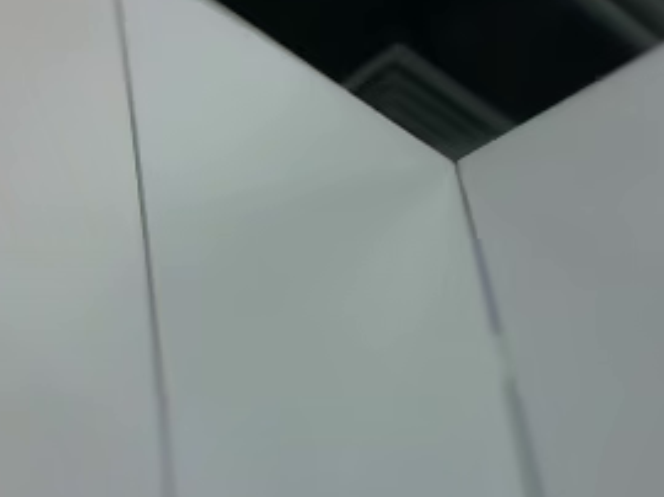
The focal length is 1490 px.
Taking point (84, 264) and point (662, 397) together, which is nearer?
point (84, 264)

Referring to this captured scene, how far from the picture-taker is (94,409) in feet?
2.290

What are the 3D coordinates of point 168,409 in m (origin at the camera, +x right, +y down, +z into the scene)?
(-0.082, 0.081, 0.742)

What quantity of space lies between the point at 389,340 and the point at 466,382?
8.0 centimetres

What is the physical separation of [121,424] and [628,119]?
0.530 meters

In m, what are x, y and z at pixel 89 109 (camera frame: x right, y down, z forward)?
(-0.131, -0.075, 0.813)

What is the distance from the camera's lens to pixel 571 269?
1071 millimetres

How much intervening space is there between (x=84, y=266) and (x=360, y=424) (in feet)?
0.693

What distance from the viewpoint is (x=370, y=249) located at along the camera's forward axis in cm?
98.0

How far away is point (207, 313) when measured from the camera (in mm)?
807

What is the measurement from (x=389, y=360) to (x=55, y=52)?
282 millimetres

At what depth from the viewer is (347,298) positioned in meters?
0.927

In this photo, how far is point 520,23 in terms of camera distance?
2.155 metres

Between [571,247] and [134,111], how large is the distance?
37.3 centimetres

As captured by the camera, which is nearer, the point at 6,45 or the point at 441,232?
the point at 6,45

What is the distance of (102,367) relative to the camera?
71.6 cm

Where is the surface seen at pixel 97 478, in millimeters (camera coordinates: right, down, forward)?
(-107, 105, 676)

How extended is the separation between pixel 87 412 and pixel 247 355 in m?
0.141

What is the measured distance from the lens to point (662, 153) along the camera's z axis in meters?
1.068

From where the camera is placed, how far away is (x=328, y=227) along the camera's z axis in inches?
37.46

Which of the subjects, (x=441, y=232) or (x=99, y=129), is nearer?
(x=99, y=129)
